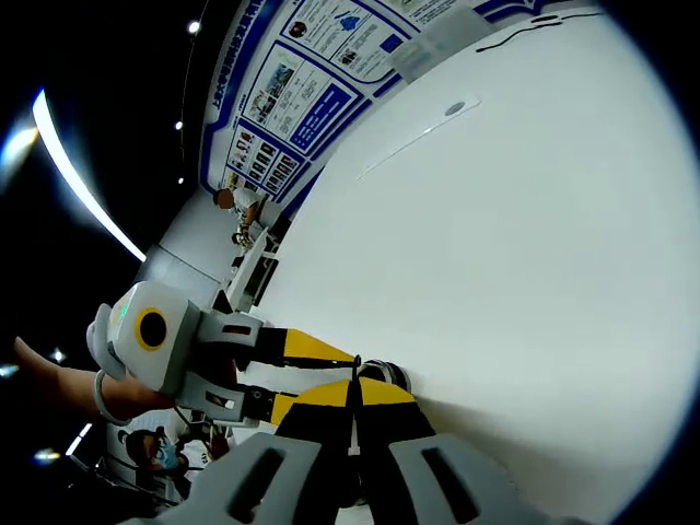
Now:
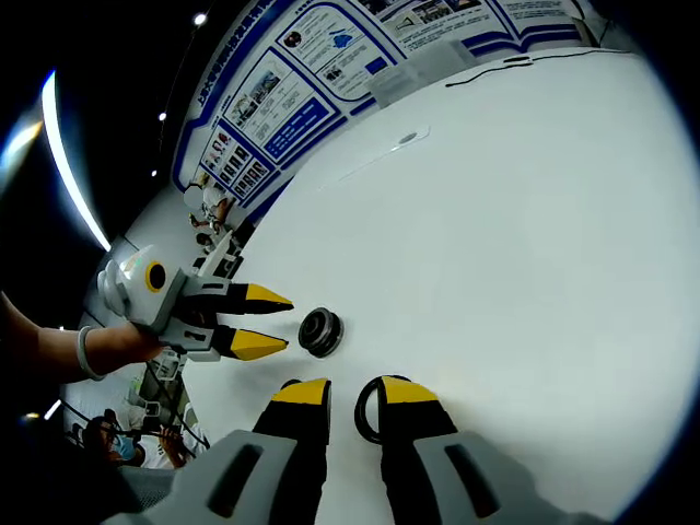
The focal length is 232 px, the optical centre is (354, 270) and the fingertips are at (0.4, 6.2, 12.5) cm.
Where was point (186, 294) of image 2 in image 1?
[203, 340]
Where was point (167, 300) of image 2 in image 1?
[176, 355]
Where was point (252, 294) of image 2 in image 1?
[292, 349]
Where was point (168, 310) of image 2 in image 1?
[180, 365]
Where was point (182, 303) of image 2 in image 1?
[199, 350]
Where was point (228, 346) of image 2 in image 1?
[266, 416]
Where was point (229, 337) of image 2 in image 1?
[266, 405]
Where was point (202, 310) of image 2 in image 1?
[230, 356]
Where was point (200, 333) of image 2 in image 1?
[227, 396]
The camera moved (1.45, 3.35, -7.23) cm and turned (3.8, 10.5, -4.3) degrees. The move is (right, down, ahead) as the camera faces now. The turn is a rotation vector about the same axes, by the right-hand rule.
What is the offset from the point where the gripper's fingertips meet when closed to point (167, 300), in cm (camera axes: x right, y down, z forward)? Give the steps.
Same point in image 1: (176, 355)
Lens distortion: too large to triangulate
Depth ≈ 16.6 cm
Right of the camera ≈ -17.7 cm
Down from the camera ≈ 2.8 cm
Offset = (right, down, depth) − fingertips = (-17.7, 2.8, 16.6) − (0.4, 6.2, 12.5) = (-18.1, -3.4, 4.1) cm
Is that point where the fingertips would close? no
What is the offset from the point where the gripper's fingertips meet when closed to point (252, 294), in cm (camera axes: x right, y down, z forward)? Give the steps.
Same point in image 1: (292, 349)
Lens distortion: small
Corrected for the turn = (292, 349) rotated by (-3.8, -10.5, 4.3) degrees = (234, 366)
Disparity in y = 366 − 294 = 72 px
Pixels from centre = 366 − 270 = 96 px
Depth = (focal length × move down − pixels from centre × move ahead) / disparity = (232 × 3.35 − 96 × (-7.23)) / 72 = (777.2 − (-694.08)) / 72 = 1471.28 / 72 = 20.4 cm
Right of the camera ≈ -9.7 cm
Down from the camera ≈ 2.3 cm
Offset = (right, down, depth) − fingertips = (-9.7, 2.3, 20.4) − (0.4, 6.2, 12.5) = (-10.1, -3.9, 7.9) cm
Is that point where the fingertips would close? no
